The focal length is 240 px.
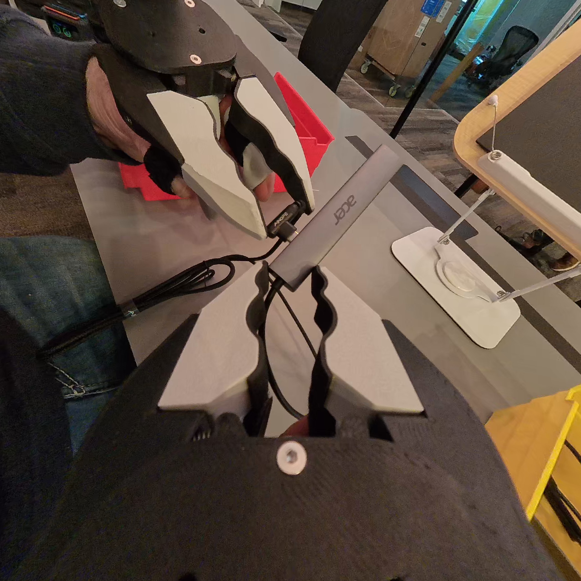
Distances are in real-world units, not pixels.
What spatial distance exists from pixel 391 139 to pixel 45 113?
765mm

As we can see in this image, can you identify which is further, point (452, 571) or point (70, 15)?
point (70, 15)

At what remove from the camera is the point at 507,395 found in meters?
0.337

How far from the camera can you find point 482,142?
0.318m

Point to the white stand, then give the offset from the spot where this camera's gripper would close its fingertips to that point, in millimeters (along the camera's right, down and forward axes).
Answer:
(452, 283), offset (277, 3, 265)

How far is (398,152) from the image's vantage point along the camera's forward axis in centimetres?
67.1

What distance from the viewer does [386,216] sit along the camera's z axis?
489 millimetres

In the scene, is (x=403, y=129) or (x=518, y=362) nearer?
(x=518, y=362)

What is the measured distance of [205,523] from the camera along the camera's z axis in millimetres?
41

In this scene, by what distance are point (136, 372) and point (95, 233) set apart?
1.005ft

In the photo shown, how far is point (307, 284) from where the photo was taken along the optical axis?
1.130 ft

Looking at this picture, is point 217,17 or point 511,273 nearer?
point 217,17

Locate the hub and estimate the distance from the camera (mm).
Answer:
(330, 217), 150 mm

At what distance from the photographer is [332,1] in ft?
3.360

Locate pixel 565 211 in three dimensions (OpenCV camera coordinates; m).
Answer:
(0.301, -0.086, 0.266)

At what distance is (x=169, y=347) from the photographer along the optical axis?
0.260 ft

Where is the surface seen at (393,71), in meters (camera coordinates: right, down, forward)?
(1.271, -2.701, 3.007)

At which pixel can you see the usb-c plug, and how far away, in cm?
(283, 221), 14.4 cm

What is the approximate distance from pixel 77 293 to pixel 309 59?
4.566 feet

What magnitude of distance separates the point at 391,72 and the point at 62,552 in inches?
167.98
